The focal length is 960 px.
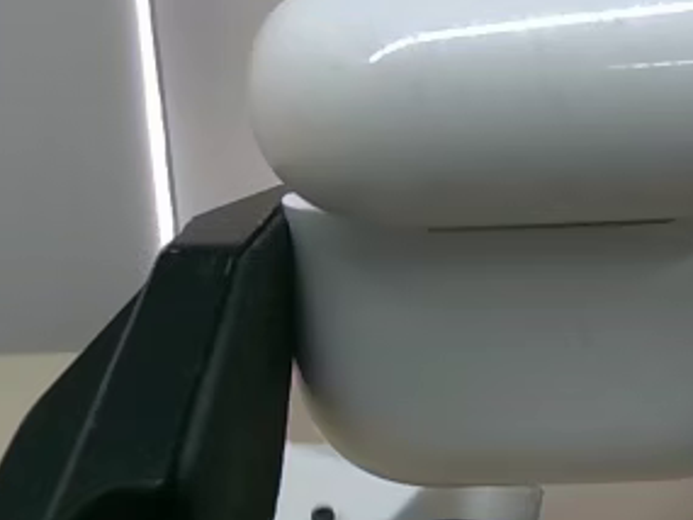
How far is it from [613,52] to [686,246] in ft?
0.070

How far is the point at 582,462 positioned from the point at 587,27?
4.1 centimetres

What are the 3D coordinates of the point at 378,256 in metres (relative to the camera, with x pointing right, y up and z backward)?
(0.003, 0.000, -0.088)

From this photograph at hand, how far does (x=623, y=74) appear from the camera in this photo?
0.070 meters

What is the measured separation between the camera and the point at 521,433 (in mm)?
90

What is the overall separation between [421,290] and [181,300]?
0.023m

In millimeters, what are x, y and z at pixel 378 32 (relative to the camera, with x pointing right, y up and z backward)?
(3, 18, -74)

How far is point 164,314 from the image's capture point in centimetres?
7.4

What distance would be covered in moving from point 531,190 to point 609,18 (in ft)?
0.049

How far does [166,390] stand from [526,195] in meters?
0.031

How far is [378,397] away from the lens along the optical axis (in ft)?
0.305

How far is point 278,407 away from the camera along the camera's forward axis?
0.090 metres

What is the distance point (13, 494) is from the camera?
0.066m

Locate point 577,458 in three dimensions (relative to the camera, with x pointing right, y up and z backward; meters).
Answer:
(0.022, -0.018, -0.089)

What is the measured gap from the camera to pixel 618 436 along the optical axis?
0.289ft

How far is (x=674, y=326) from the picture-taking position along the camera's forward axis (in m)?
0.085

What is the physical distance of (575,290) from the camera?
0.281ft
